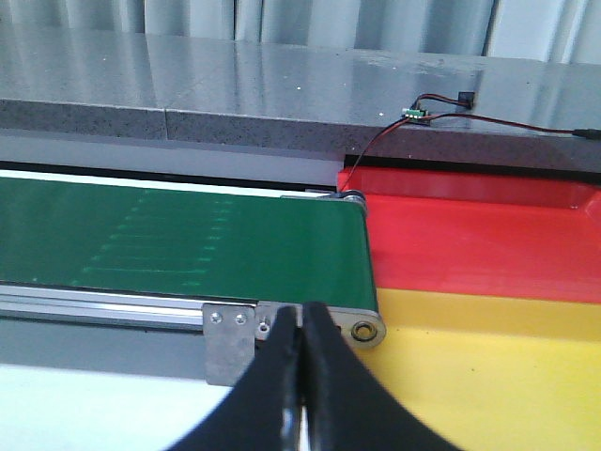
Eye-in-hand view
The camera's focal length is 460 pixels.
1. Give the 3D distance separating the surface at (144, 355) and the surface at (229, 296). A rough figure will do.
~10 centimetres
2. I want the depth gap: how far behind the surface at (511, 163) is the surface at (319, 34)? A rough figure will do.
~54 centimetres
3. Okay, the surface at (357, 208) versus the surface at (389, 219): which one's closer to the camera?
The surface at (357, 208)
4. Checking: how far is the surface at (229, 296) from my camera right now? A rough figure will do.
~29 centimetres
